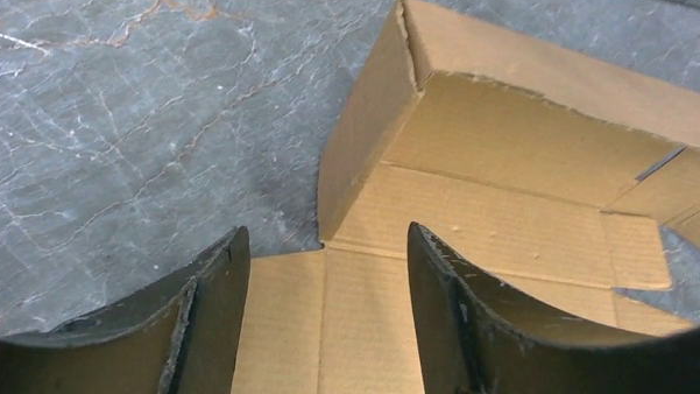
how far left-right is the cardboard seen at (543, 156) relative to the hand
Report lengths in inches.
4.2 in to the right
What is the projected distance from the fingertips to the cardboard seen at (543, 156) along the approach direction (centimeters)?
~7.3 cm
